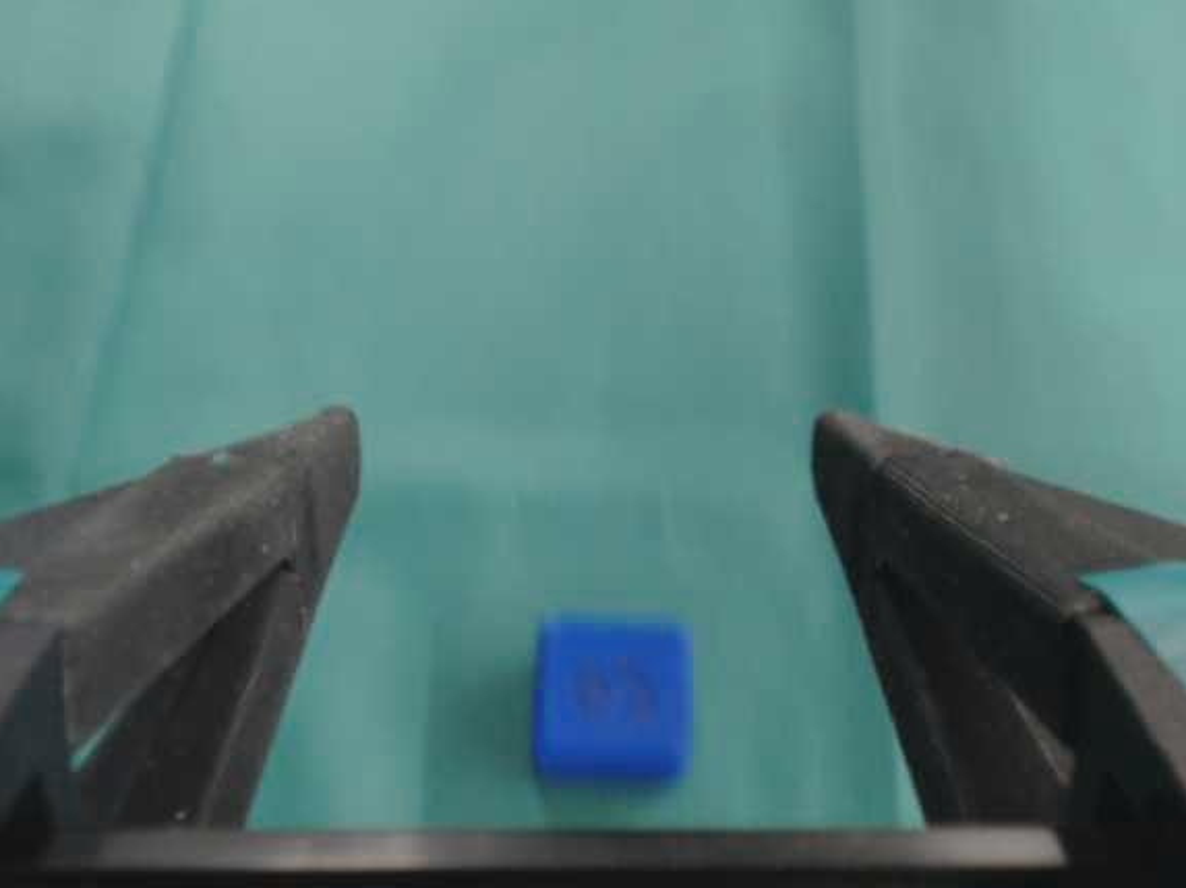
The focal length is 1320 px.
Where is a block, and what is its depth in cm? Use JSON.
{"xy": [613, 694], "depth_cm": 32.1}
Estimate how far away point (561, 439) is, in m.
0.39
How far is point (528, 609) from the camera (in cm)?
37.1
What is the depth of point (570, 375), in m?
0.40
